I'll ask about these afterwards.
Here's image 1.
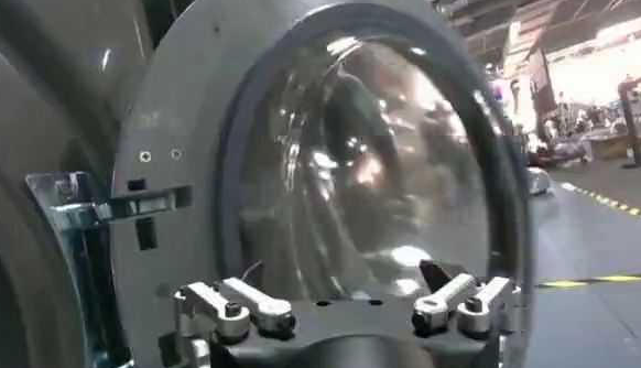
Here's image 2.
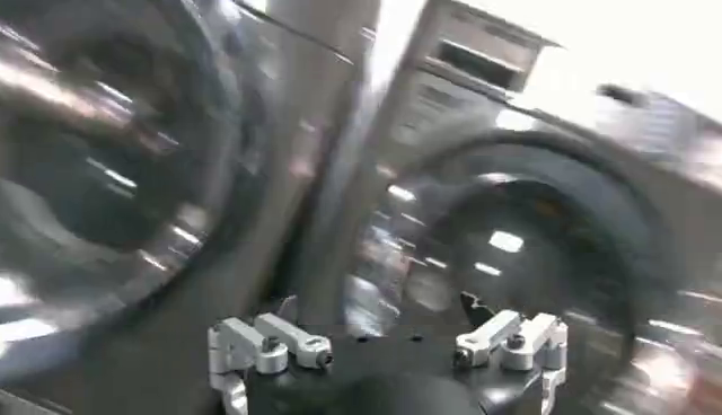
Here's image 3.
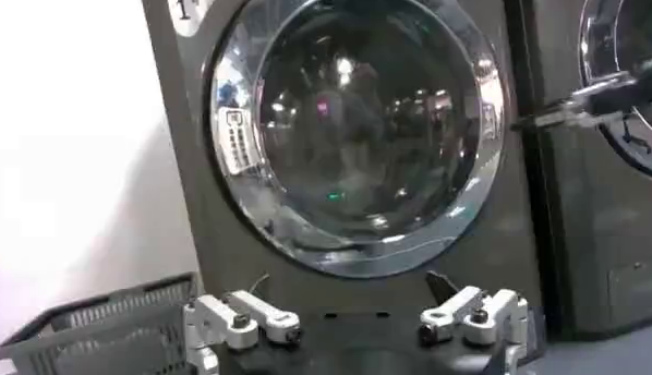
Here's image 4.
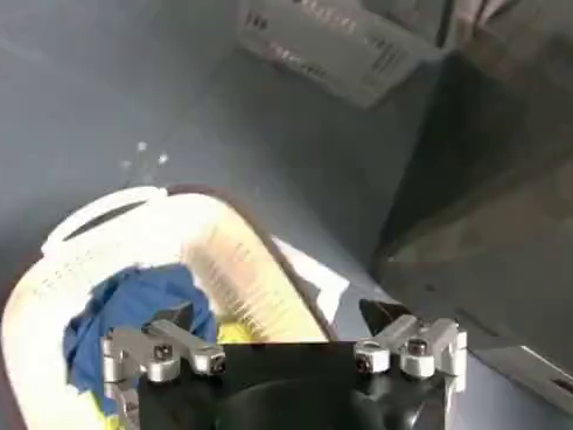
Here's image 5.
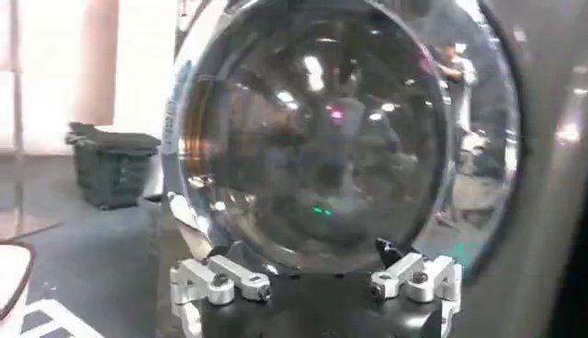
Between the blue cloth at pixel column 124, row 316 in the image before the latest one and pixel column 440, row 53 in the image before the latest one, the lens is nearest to the blue cloth at pixel column 124, row 316 in the image before the latest one.
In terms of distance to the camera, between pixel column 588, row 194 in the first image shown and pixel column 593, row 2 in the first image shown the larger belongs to pixel column 593, row 2 in the first image shown.
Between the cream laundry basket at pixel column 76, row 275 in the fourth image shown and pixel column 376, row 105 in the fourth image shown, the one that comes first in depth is the cream laundry basket at pixel column 76, row 275 in the fourth image shown.
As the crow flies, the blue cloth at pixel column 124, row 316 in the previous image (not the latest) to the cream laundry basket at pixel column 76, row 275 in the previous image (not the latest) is 0.08m.
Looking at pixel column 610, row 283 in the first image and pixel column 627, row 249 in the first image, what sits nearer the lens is pixel column 610, row 283 in the first image.
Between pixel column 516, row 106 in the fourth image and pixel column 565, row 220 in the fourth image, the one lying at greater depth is pixel column 516, row 106 in the fourth image.
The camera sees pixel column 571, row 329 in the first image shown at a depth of 1.15m.
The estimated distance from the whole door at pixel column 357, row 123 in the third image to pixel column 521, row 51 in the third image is 0.42m.
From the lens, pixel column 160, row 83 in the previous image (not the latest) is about 0.79m away.
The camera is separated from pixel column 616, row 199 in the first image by 2.90m.
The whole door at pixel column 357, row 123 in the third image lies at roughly 0.70m from the camera.
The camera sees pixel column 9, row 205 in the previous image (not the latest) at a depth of 0.60m.
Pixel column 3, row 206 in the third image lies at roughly 1.35m from the camera.
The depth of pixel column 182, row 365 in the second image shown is 0.67m.
